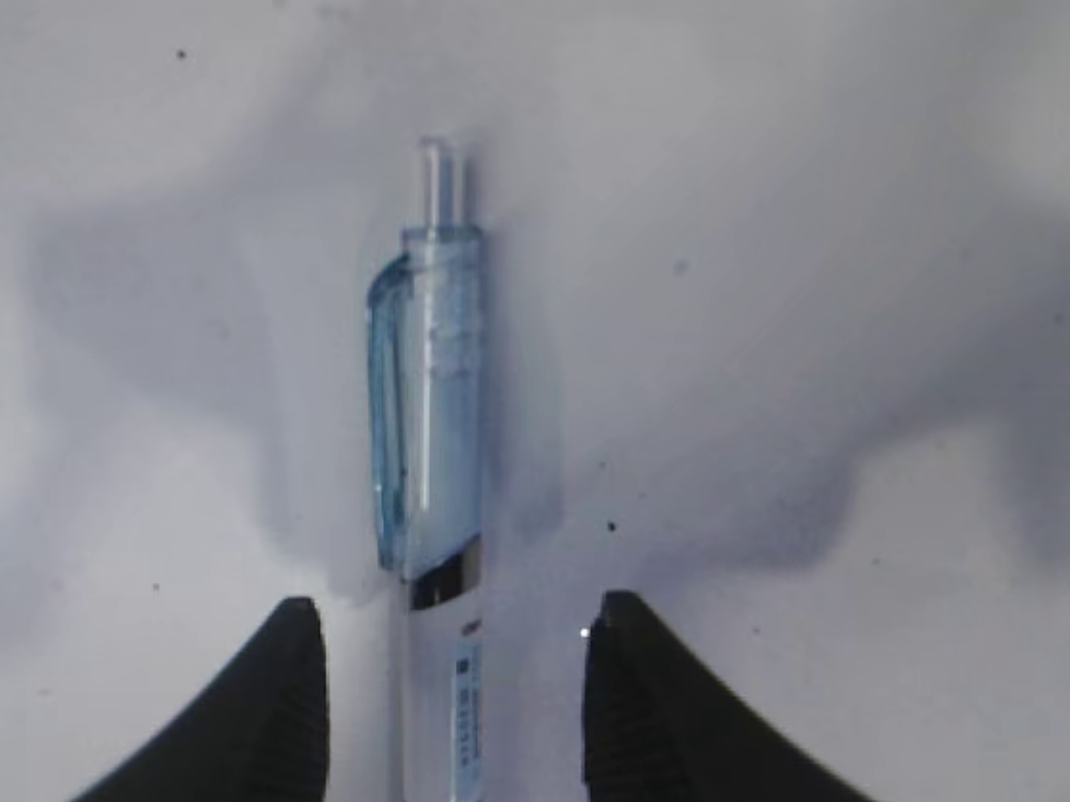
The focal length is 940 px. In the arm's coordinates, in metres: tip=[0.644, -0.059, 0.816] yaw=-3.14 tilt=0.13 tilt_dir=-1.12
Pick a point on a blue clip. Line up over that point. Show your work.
Blue clip: pixel (384, 423)
Going straight down, the gripper lands at: (454, 589)
Error right in the picture ≈ -0.010 m
Error up in the picture ≈ 0.022 m
Picture right, in the arm's axes = (cos(yaw), sin(yaw)) = (cos(-3.14), sin(-3.14)) = (-1.000, -0.002)
Picture up, in the arm's axes = (-sin(yaw), cos(yaw)) = (0.002, -1.000)
Move = error right × picture right + error up × picture up = -0.010 × (-1.000, -0.002) + 0.022 × (0.002, -1.000) = (0.010, -0.022) m
New position = tip + move = (0.644, -0.059) + (0.010, -0.022) = (0.654, -0.081) m
Distance to move = √(0.010² + (-0.022)²) = 0.024 m
Lined up before moving (within 0.02 m)? 0.024 ≥ 0.02, so no
